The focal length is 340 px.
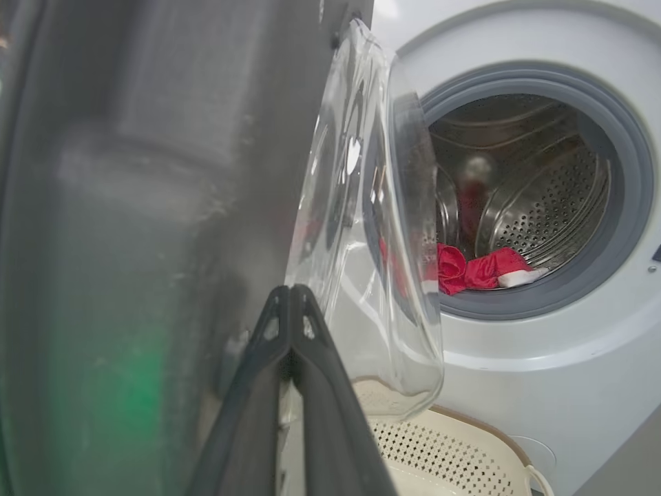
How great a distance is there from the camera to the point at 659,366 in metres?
0.46

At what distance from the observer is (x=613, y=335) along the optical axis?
0.47 metres

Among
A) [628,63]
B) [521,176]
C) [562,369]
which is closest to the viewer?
[628,63]

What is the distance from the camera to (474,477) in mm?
566

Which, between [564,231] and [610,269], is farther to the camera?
[564,231]

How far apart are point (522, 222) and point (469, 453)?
49.3 centimetres

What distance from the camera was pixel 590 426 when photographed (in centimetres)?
51.6

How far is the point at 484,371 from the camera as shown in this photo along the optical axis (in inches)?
21.03

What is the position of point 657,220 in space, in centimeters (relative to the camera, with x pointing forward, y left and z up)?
(42.8, -38.5, 3.2)

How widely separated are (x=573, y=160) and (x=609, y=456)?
52.2 cm

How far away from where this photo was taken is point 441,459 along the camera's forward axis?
58.6 cm

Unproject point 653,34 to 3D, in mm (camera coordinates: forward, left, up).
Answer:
(364, -325, 215)

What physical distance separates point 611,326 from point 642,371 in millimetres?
71

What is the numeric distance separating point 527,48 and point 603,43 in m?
0.07

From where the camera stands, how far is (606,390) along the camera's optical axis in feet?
1.61

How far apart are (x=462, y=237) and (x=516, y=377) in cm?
38.3

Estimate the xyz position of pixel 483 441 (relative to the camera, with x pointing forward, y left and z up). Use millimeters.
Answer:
(554, -248, -316)

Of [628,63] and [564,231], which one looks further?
[564,231]

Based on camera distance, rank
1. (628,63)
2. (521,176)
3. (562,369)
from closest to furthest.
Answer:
(628,63), (562,369), (521,176)

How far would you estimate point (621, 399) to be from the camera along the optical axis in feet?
1.60

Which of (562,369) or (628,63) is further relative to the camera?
(562,369)

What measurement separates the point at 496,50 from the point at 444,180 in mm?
388

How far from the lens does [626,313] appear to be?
18.37 inches
